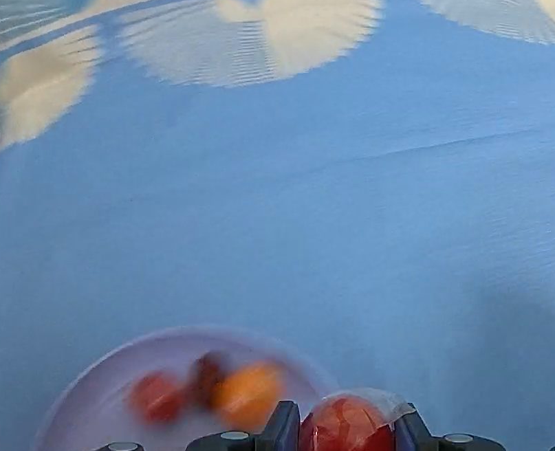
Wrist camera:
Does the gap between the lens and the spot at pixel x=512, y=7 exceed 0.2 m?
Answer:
Yes
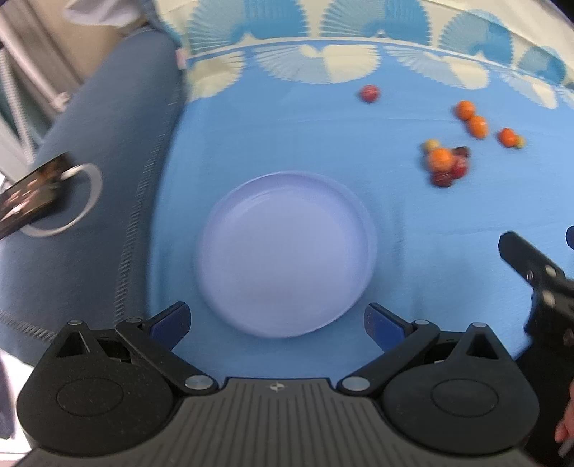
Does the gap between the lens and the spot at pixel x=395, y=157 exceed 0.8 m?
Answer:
No
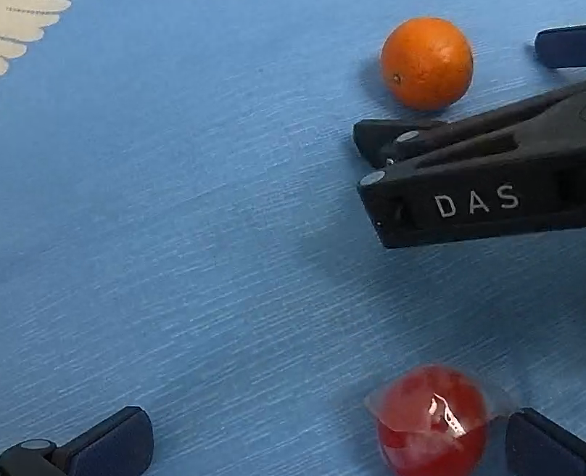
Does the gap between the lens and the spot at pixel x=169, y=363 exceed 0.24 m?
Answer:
No
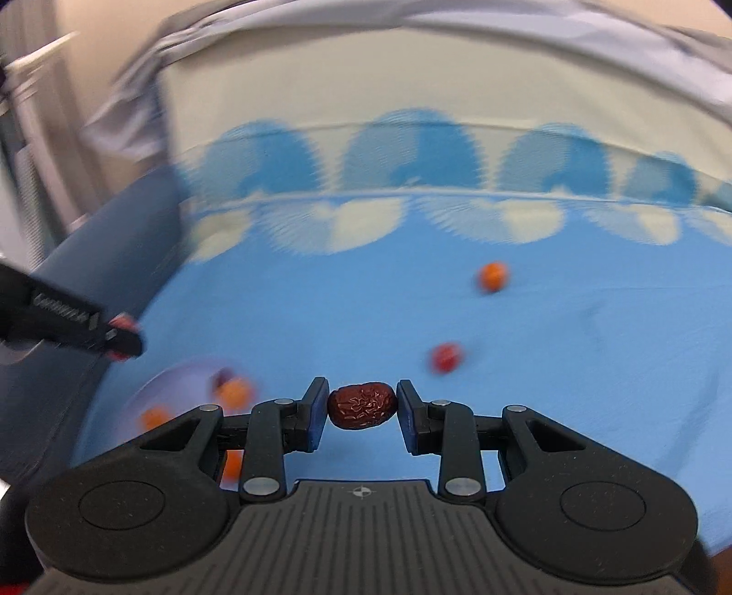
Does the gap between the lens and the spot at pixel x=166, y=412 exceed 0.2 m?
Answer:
Yes
